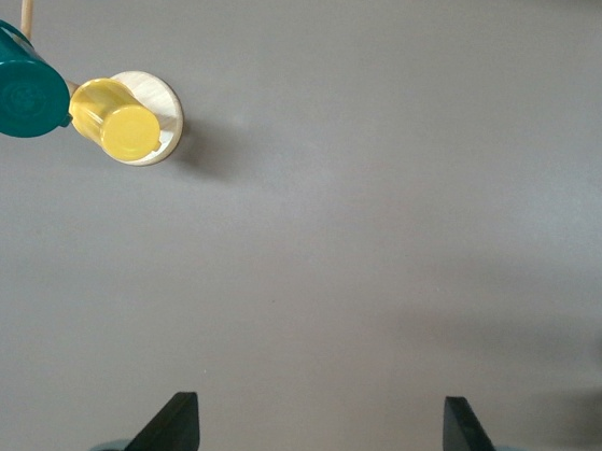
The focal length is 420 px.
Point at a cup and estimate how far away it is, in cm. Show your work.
Location: (109, 116)
Edge pixels: (95, 141), (136, 99)
Span in pixels = sqrt((136 - 95)**2 + (141 - 99)**2) = 59 px
Actual span ~ 6.5 cm
Depth = focal length * actual span / span in pixels = 420 * 6.5 / 59 = 46.3 cm
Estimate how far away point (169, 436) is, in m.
0.126
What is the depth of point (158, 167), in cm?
60.5
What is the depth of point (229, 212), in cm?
60.8
